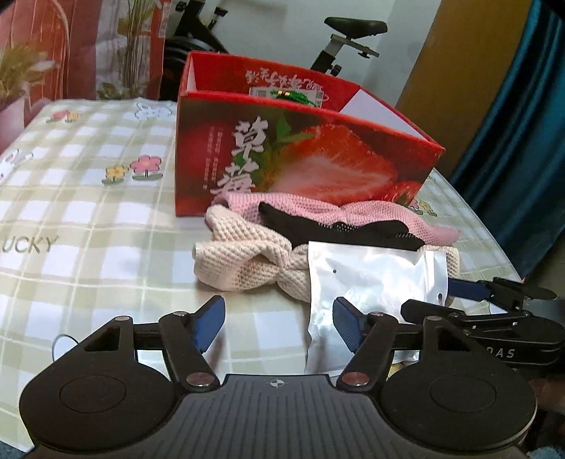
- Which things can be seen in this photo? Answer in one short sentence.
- A red box with a strawberry picture, a pile of pink, beige, black and white cloth items, a checked table cover, a black gripper, an exercise bike seat and a blue curtain are in view.
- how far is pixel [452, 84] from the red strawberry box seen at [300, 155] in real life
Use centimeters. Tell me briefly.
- About 74.5 cm.
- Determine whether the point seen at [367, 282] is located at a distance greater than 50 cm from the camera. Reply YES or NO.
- NO
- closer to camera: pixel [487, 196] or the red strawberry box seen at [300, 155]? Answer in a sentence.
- The red strawberry box seen at [300, 155] is nearer.
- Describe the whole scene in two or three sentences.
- A table with a pale checked cover decorated with flowers holds an open red box with strawberries printed on it. In front of the box lies a pile of soft fabric items in pink, beige, black and white, with black gripper parts at the bottom and right. Behind the table are part of an exercise bike, a pale wall and a dark blue curtain.
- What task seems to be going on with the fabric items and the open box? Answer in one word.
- Sorting
